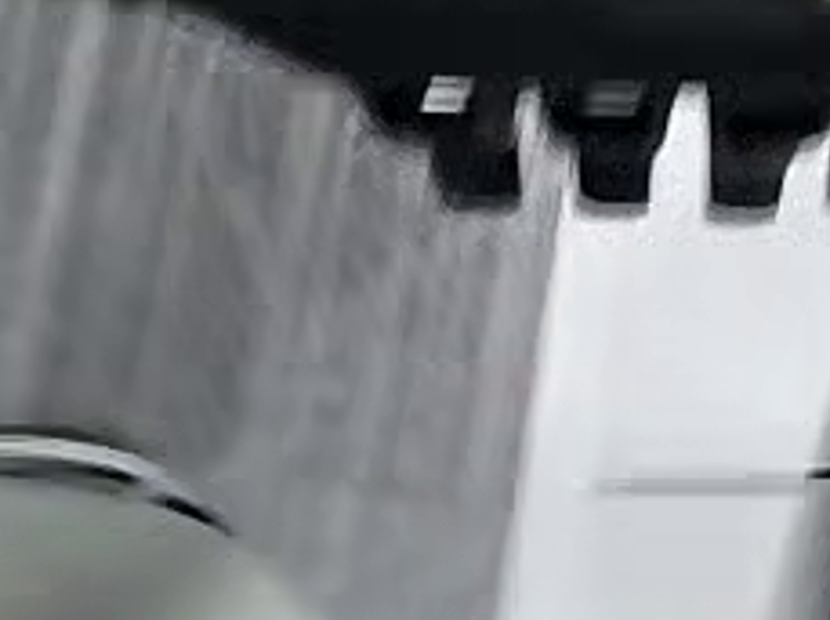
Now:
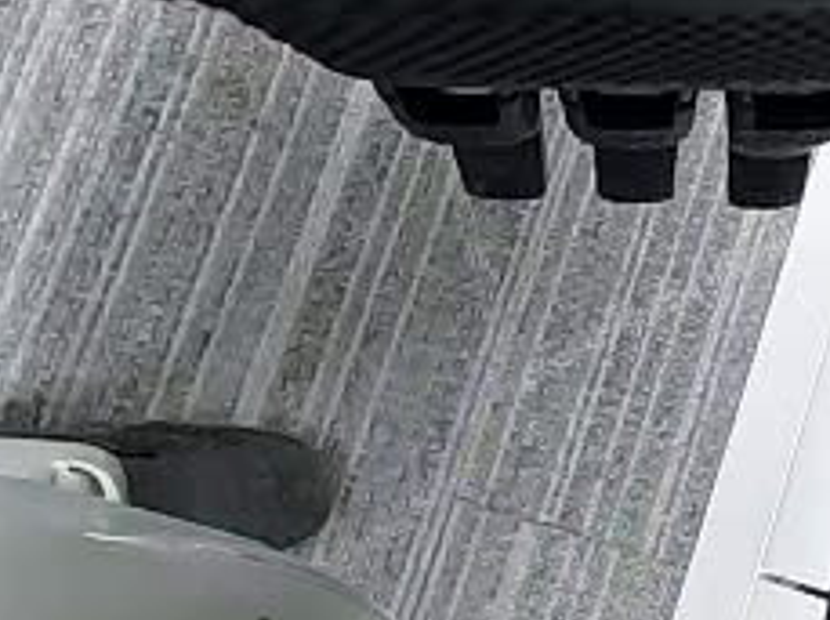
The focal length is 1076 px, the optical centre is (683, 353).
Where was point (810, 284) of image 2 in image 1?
hidden
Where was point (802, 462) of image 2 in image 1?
[604, 367]
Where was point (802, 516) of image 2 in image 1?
[610, 417]
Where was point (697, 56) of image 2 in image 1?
on the gripper
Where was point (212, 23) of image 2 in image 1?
out of view
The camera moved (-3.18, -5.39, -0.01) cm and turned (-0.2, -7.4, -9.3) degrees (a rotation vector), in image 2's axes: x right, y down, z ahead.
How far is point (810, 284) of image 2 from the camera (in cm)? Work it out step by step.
In image 1: hidden, so can't triangulate
Estimated depth: about 64.3 cm
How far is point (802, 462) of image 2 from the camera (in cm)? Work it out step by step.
In image 1: (604, 367)
Lens distortion: small
Without the rotation = (604, 367) rotated by (0.2, 7.4, 9.3) degrees = (742, 362)
Disparity in y = 362 - 462 = -100 px
Pixels from centre = 362 - 353 = 9 px
Depth = (focal length * move down - pixels from centre * move ahead) / disparity = (1076 * (-5.39) - 9 * (-0.01)) / (-100) = (-5799.64 - (-0.09)) / (-100) = -5799.55 / (-100) = 58.0 cm
